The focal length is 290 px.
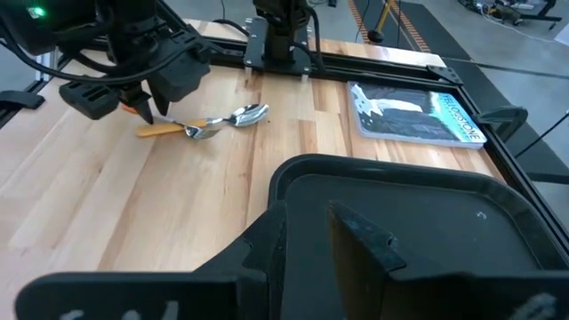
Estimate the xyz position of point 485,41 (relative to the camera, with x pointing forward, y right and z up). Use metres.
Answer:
(3.005, 2.147, 1.271)

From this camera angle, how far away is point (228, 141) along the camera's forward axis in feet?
1.361

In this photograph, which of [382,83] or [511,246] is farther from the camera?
[382,83]

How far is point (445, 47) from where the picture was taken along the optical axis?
2751 millimetres

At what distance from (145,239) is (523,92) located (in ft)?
10.048

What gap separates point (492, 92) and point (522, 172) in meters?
2.386

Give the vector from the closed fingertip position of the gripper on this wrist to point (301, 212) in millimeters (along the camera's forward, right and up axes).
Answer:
(243, 12, -45)

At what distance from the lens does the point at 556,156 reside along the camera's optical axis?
73.72 inches

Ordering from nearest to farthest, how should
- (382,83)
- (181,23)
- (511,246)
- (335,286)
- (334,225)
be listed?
(334,225)
(335,286)
(511,246)
(181,23)
(382,83)

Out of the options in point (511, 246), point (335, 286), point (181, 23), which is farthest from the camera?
point (181, 23)

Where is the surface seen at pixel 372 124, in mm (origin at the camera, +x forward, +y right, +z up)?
(472, 146, 60)

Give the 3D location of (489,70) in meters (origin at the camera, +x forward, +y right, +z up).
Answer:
(2.562, 1.861, 0.818)

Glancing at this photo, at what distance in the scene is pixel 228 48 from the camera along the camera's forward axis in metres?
0.576

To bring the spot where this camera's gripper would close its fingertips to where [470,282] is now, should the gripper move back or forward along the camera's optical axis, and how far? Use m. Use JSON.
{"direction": "back", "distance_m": 0.070}

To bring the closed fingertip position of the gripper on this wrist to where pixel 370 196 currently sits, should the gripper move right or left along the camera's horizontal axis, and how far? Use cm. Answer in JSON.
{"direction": "right", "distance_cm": 10.6}

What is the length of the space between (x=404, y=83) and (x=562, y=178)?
6.173 feet

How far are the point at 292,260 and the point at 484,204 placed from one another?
0.957ft

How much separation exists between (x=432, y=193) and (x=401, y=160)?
0.214 ft

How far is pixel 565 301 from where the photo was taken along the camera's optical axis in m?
0.036

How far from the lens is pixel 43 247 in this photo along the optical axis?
11.16 inches

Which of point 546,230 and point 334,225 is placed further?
point 546,230

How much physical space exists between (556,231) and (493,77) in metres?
2.724

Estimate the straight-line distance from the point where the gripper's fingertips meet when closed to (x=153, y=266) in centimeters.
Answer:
24.4

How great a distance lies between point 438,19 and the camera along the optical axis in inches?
127.41

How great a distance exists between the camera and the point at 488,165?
45.5 centimetres

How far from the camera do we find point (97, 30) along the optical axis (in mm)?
278

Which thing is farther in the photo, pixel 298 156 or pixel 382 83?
pixel 382 83
